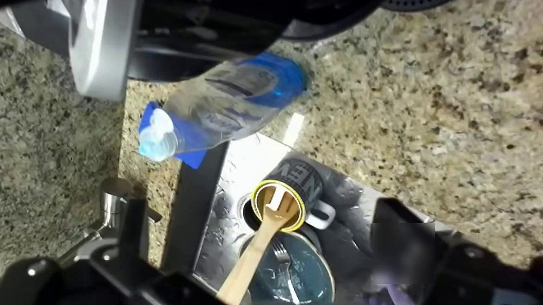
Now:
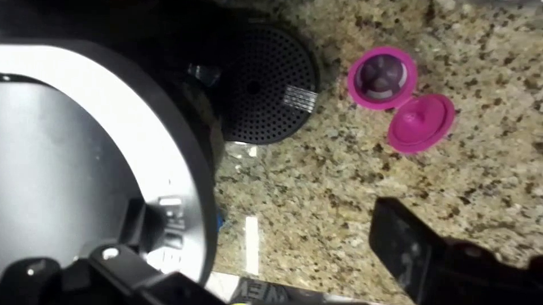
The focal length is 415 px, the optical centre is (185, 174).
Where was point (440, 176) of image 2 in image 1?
out of view
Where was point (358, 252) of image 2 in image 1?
[435, 161]
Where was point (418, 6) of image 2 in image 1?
out of view
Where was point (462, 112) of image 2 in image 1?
out of view
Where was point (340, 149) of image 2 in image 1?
[476, 44]
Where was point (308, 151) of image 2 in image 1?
[436, 36]
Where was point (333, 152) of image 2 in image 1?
[465, 45]
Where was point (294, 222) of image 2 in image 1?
[381, 112]
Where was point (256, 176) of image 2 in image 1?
[363, 49]
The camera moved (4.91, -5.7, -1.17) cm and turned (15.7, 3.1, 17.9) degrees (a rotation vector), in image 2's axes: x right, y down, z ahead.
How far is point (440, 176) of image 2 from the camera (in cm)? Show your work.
Same point in image 1: out of view, so can't triangulate
Depth: about 39.6 cm
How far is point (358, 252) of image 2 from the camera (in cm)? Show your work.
Same point in image 1: (435, 161)
Lens distortion: small
Corrected for the turn = (435, 161) rotated by (-15.7, -3.1, -17.9) degrees = (408, 201)
Shift in y = 201 - 252 = -51 px
Pixels from centre = 201 - 174 = 27 px
Depth = (focal length * move down - pixels from centre * move ahead) / shift = (415 * (-5.7) - 27 * (-1.17)) / (-51) = (-2365.5 - (-31.59)) / (-51) = -2333.91 / (-51) = 45.8 cm
